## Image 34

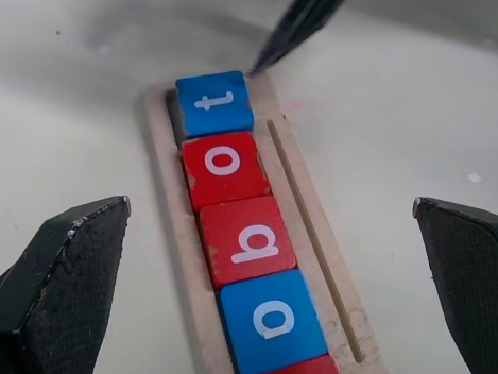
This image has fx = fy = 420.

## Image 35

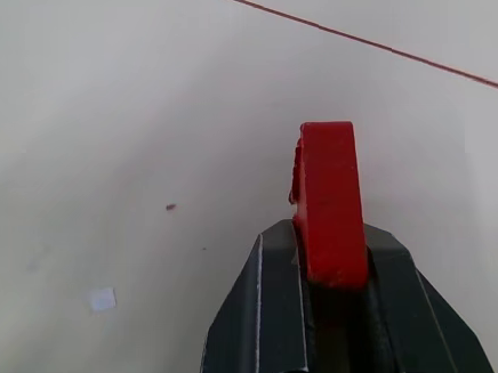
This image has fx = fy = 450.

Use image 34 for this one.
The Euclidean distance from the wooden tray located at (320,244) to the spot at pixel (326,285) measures 15 millimetres.
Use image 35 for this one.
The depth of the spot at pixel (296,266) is 70 millimetres.
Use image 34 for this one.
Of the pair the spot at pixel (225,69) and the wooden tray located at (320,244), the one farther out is the spot at pixel (225,69).
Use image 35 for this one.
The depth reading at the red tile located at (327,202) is 77 millimetres.
